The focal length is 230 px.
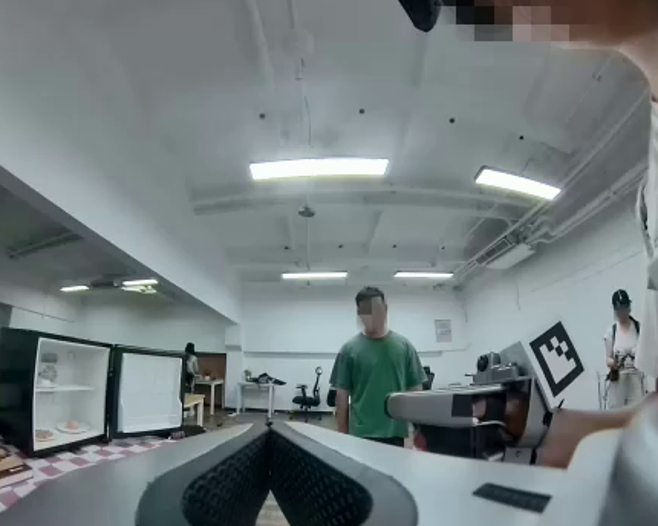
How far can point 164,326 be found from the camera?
4.359 m

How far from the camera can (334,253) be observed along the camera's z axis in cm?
483.3

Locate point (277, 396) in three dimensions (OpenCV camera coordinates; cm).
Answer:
(-104.2, 297.3, 449.2)

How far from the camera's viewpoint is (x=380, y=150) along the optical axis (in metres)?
2.919

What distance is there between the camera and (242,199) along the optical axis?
3.197m

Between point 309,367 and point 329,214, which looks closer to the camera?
point 329,214

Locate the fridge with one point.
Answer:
(57,390)

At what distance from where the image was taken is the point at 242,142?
2.559 m

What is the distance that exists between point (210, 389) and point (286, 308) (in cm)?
255.4

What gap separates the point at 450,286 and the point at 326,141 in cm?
511.4

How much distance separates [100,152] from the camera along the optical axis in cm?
133.5

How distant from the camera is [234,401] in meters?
4.268

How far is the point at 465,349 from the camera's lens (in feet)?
17.982

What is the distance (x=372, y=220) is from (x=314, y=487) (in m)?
4.130

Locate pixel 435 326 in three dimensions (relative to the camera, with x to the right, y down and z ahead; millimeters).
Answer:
(2700, 1477, 5637)

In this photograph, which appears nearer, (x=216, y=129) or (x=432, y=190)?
(x=216, y=129)

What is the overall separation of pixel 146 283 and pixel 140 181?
3171mm

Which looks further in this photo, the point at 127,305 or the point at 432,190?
the point at 127,305
